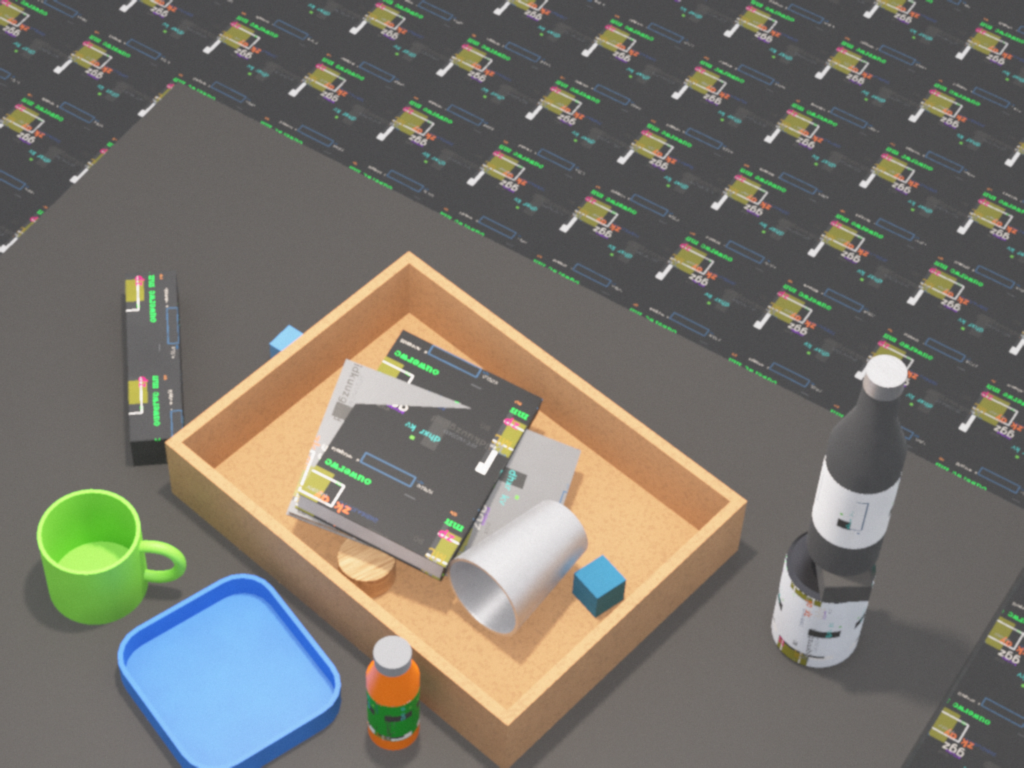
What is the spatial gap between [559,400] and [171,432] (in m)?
0.344

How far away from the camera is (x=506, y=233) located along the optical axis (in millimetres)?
3556

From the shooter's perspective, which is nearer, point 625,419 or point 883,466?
point 883,466

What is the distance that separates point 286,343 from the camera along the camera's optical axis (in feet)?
7.294

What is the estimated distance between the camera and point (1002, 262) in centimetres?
355.2

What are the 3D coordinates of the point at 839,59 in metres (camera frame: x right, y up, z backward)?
(0.509, 0.504, -3.794)

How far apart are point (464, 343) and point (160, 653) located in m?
0.411

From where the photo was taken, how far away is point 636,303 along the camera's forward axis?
3484mm

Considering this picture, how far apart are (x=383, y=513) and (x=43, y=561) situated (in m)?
0.285

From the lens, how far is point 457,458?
2.101m

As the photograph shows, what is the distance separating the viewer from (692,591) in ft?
6.901

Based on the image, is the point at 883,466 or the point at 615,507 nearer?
the point at 883,466

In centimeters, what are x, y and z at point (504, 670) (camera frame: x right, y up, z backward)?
(-0.6, -24.1, -205.0)

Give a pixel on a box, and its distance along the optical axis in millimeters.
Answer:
(153, 364), 2190 millimeters

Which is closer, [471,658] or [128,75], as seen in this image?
[471,658]

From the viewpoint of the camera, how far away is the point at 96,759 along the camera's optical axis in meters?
1.991

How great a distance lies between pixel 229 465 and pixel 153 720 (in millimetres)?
270

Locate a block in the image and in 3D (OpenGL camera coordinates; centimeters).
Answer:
[599,586], at (7.4, -17.1, -206.6)

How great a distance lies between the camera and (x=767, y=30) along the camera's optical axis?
3.828 metres
